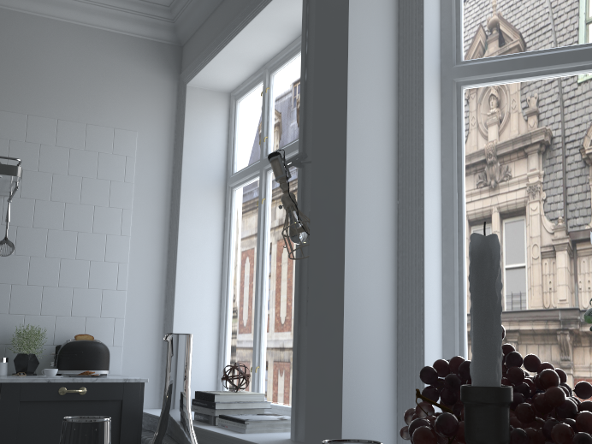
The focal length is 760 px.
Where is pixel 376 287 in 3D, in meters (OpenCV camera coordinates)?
(0.27, 0.21, 2.49)

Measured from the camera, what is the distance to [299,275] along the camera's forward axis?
10.1 ft

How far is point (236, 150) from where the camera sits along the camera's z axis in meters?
4.95

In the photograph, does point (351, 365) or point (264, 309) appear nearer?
point (351, 365)

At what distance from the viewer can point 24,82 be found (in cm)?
460

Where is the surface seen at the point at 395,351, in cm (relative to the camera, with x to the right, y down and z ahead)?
(34, 44, 257)

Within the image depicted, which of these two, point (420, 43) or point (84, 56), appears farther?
point (84, 56)

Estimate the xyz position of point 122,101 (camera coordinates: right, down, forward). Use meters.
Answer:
(-1.08, -0.76, 4.84)

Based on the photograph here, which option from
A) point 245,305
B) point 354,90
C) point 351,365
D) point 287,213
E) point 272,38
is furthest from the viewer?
point 245,305

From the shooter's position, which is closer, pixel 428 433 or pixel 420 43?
pixel 428 433

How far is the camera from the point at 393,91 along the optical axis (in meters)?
2.71

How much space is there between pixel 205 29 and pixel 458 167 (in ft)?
7.64

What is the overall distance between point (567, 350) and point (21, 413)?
2598 millimetres

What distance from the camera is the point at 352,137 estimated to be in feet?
7.99

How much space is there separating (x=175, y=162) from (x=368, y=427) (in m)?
2.90

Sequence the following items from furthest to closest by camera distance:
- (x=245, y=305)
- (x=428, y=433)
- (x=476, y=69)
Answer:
1. (x=245, y=305)
2. (x=476, y=69)
3. (x=428, y=433)

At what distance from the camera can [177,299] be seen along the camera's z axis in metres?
4.71

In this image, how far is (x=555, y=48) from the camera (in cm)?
277

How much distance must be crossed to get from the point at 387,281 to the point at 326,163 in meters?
0.46

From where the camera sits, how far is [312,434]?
2300 mm

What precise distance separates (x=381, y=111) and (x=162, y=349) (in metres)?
2.65

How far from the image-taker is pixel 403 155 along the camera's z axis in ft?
8.85

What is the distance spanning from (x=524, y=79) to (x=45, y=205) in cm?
293
